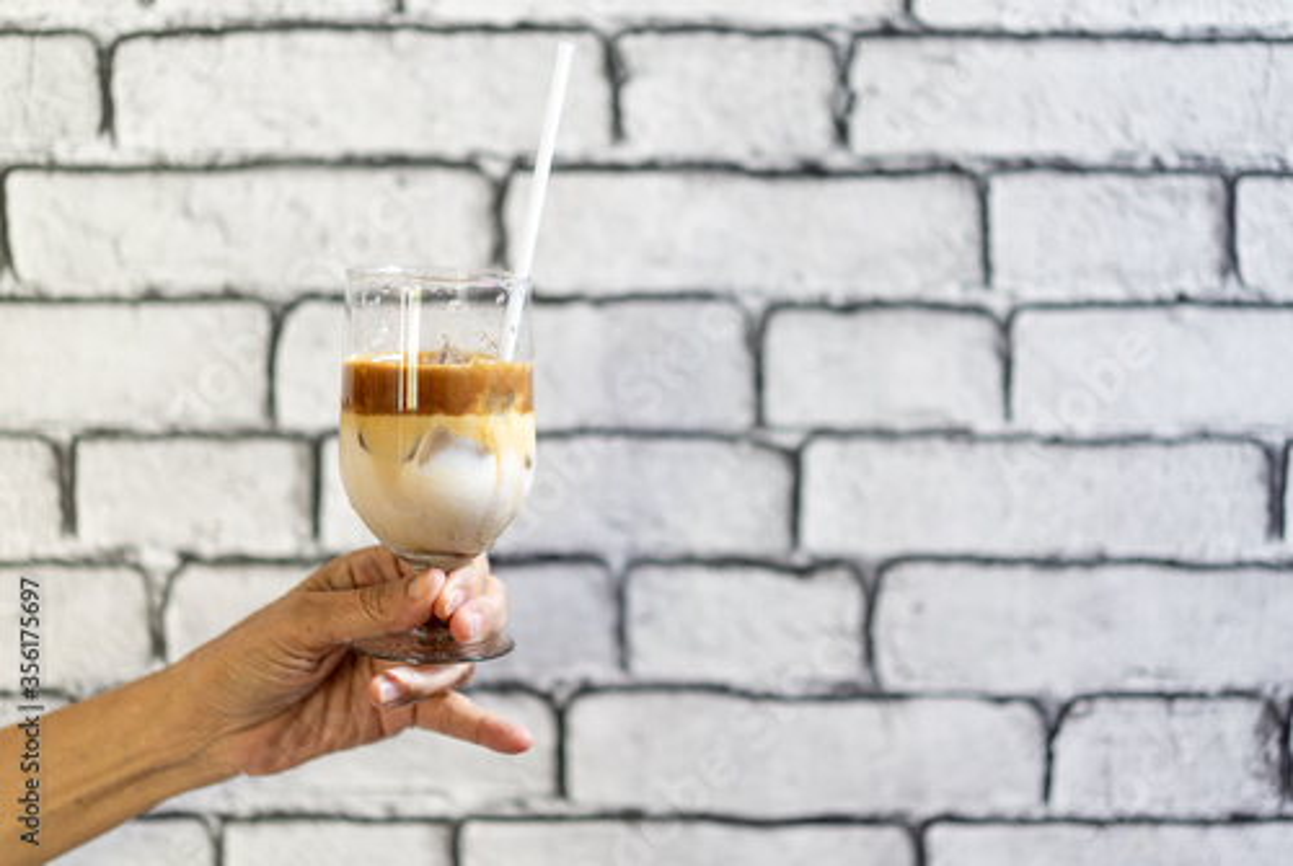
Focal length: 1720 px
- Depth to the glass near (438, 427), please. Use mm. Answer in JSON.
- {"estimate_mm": 698}
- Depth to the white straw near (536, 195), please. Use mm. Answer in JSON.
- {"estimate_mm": 711}
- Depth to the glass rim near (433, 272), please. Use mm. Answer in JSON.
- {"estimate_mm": 706}
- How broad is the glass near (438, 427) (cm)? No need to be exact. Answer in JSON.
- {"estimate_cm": 8}
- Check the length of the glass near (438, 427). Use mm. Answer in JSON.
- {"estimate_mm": 159}
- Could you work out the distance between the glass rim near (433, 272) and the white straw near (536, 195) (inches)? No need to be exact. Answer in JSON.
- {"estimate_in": 2}
